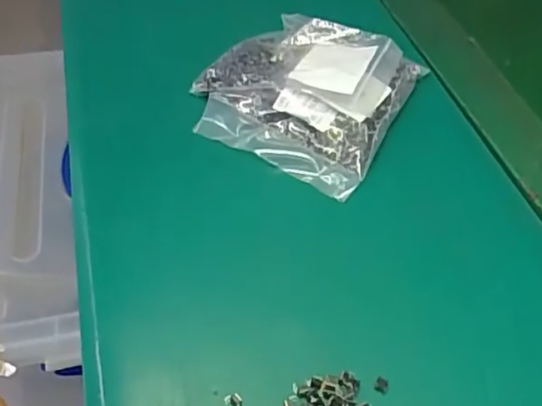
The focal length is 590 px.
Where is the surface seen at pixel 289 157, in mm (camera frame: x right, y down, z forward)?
(13, -32, 423)

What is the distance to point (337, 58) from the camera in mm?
452

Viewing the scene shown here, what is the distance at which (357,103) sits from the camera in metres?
0.428

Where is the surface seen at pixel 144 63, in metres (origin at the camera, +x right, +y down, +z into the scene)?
(-0.257, -0.281, 1.200)

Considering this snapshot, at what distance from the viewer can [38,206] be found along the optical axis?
83.7 cm

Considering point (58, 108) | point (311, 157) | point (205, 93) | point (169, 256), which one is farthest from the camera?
point (58, 108)

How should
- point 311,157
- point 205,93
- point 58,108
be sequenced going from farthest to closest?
1. point 58,108
2. point 205,93
3. point 311,157

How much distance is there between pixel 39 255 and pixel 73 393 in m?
0.189

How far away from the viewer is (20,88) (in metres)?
1.039

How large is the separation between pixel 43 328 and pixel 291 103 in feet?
1.530

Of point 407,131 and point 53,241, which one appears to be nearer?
point 407,131

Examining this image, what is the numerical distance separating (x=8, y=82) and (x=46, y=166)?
23.2 cm

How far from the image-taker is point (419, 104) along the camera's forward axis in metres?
0.482

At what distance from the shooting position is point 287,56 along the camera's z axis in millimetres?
479

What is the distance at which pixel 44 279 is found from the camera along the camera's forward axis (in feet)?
2.510

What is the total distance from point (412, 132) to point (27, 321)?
528mm

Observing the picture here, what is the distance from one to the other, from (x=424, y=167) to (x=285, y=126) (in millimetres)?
107

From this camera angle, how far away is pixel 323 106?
43.6 cm

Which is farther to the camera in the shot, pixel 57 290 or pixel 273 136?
pixel 57 290

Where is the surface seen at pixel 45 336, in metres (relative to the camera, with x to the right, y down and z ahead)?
(-0.275, 0.162, 0.720)

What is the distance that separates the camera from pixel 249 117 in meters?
0.443

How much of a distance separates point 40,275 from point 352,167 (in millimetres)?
517

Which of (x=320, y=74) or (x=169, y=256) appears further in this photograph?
(x=169, y=256)
